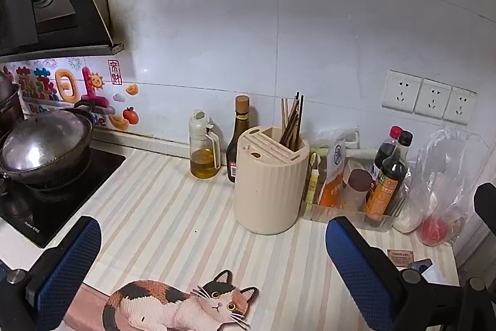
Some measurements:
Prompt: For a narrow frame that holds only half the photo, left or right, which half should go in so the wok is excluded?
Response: right

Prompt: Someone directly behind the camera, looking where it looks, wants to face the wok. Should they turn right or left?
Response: left

